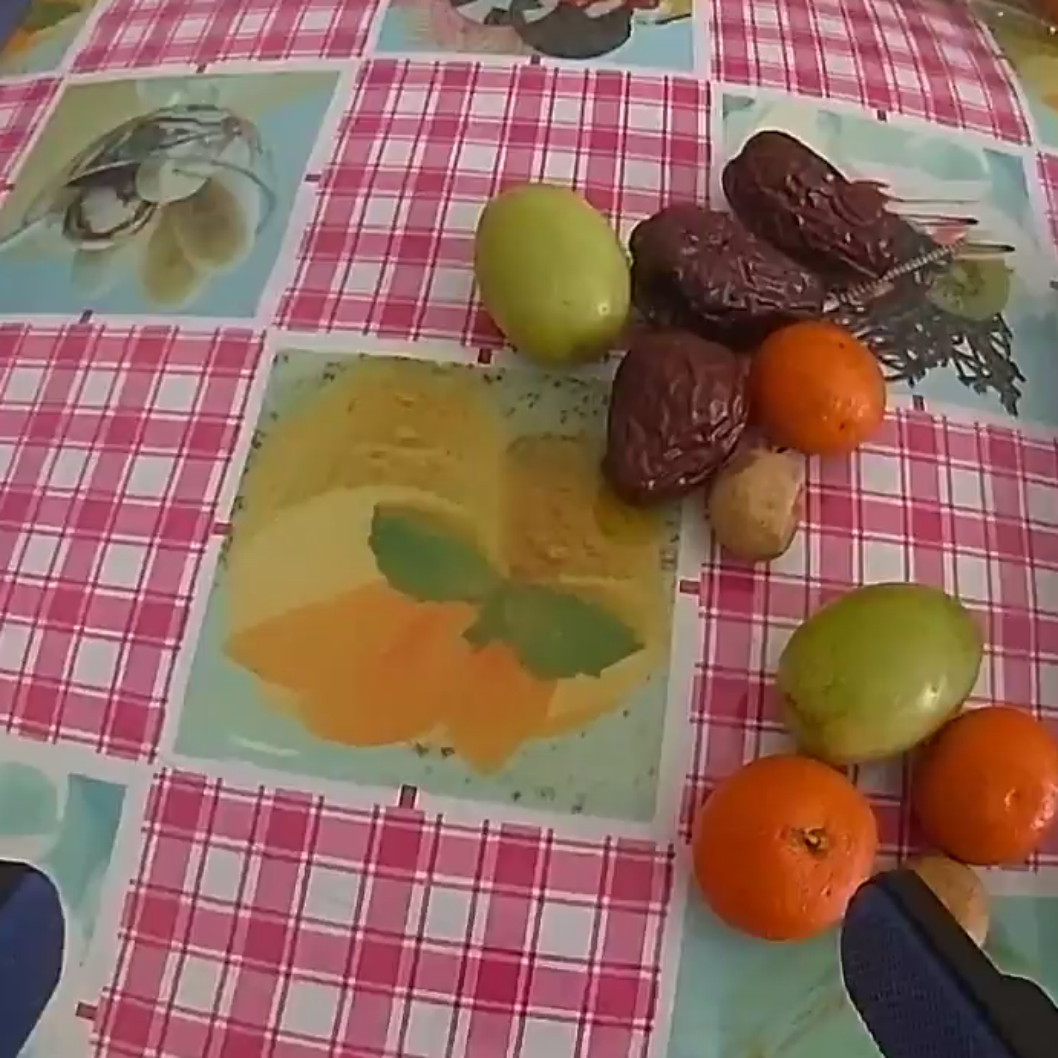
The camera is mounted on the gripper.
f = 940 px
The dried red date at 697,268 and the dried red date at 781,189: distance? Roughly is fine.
Roughly 0.05 m in a straight line.
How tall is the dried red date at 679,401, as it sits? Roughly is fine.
Its top is 0.03 m up.
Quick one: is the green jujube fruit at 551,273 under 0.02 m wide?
Nope.
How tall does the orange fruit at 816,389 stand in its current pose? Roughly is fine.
Its top is 0.03 m up.
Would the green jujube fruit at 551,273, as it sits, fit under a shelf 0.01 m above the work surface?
Nope.
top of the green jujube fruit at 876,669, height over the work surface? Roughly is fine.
It reaches 0.03 m.
